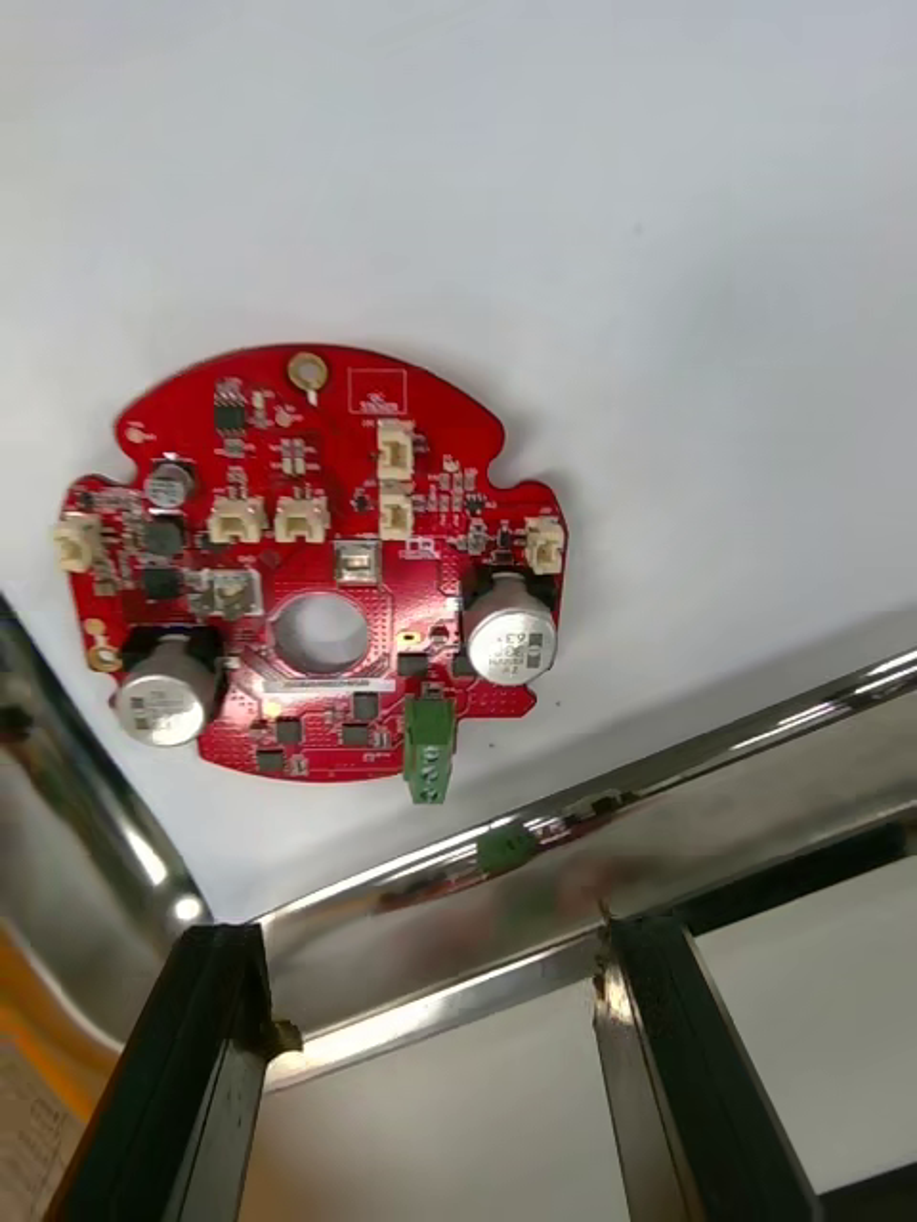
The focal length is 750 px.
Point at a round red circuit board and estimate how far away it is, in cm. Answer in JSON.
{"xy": [318, 562], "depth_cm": 13.7}
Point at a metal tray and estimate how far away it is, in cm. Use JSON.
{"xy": [574, 821], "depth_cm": 16.1}
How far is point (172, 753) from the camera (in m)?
0.16
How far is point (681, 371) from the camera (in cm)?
14.0
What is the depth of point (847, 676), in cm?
16.1
